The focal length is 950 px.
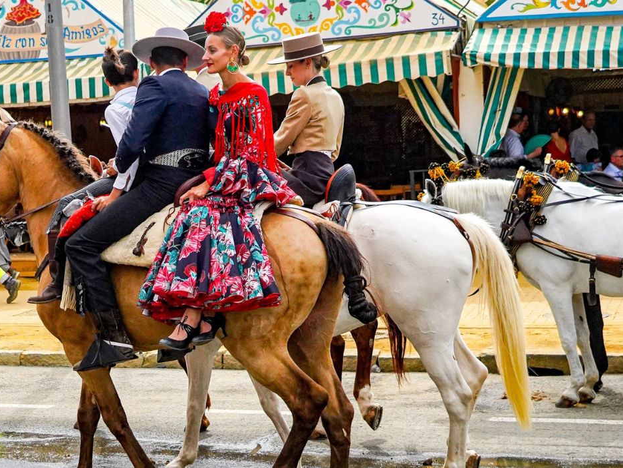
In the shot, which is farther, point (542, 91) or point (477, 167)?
point (542, 91)

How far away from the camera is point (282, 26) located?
14.1m

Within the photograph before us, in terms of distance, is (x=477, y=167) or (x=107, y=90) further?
(x=107, y=90)

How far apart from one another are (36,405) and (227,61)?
4405mm

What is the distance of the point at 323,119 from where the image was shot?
21.4ft

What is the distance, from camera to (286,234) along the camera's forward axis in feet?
17.2

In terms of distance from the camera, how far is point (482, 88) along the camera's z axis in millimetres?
13448

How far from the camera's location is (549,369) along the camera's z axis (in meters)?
9.03

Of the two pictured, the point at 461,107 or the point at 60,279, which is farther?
the point at 461,107

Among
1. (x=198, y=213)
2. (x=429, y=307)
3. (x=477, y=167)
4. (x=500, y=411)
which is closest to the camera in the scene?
(x=198, y=213)

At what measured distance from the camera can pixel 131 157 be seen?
5.37 meters

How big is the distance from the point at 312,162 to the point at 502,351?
5.94 ft

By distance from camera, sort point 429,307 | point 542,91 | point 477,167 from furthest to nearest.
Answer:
point 542,91
point 477,167
point 429,307

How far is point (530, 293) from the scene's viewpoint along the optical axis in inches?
516

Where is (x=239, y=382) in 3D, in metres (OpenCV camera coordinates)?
(-0.69, 1.42, 9.08)

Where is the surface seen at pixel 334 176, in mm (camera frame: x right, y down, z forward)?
(155, -393, 6540)

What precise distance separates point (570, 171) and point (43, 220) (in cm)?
474

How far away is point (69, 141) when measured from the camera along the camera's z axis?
21.8ft

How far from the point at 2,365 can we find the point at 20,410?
2.16 meters

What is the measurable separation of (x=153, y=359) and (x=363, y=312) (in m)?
5.05

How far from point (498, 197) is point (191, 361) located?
3.16 m

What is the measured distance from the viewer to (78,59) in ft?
51.4

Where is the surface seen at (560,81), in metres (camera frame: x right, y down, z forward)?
(4.22, -2.59, 16.31)
